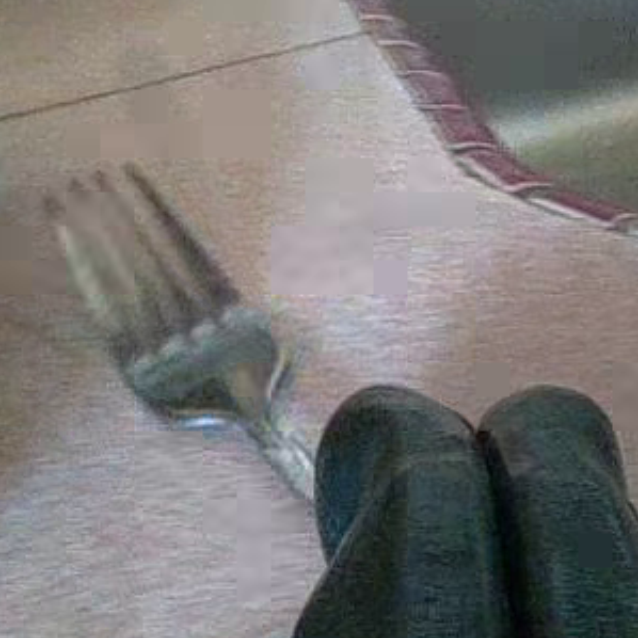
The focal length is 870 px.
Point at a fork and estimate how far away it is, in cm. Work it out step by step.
Pixel: (197, 353)
Edges: (132, 387), (239, 295)
Size in the image = sqrt((239 - 132)^2 + (387 - 295)^2) = 141 px
Actual size ≈ 2.5 cm
Depth = focal length * actual size / size in the image = 870 * 2.5 / 141 = 15.4 cm
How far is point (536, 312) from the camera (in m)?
0.143
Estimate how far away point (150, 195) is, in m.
0.183
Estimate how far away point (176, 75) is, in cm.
22.2
